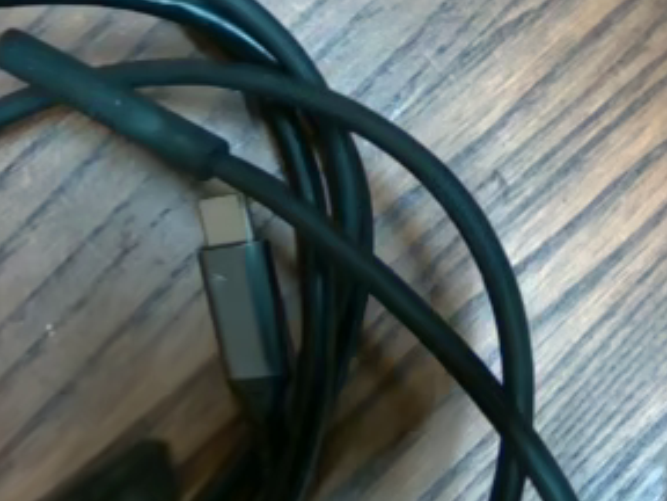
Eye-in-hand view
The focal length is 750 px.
1. how far the spot at (589,212) from the spot at (628,260)
In cm, please. Tell me briefly.
That's roughly 1.2 cm.
2. how far the spot at (658,54) from the spot at (286,342)
In cm, please. Tell me briefly.
That's roughly 8.6 cm.
3. how far the spot at (181,45) from the spot at (369,270)
In cm, please. Tell me briefly.
That's roughly 5.3 cm.
4. From the camera, how far is the spot at (297,328), in cm? Tell me briefly.
Depth: 13.0 cm.
5. Verify: the spot at (369,270) has smaller depth from the camera than the spot at (589,212). Answer yes or no.
Yes.
6. Estimate the camera's range to the spot at (658,54). In cm, please. Tell me briefly.
Somewhere near 13.4 cm.
7. What is the depth value of the spot at (181,45), in cm? Tell me briefly.
Roughly 13.1 cm.
